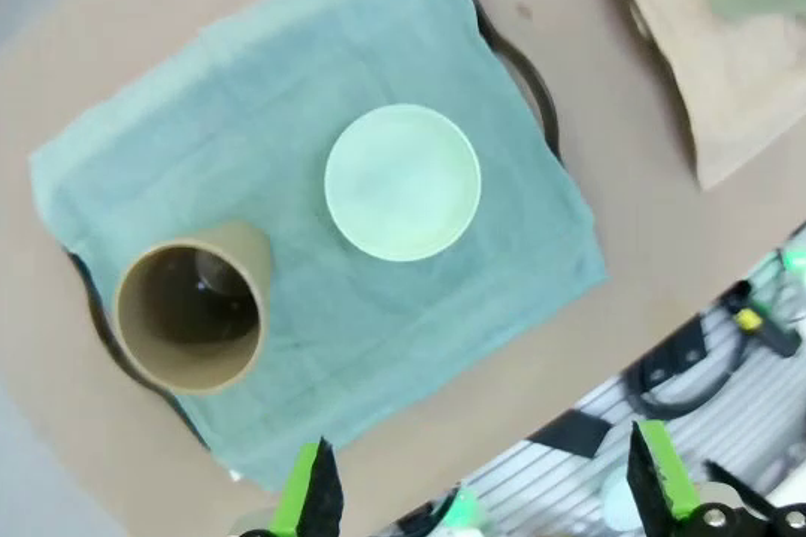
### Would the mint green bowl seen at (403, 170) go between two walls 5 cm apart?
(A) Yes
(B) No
B

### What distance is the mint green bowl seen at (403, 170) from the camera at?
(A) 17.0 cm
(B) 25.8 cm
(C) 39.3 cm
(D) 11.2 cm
C

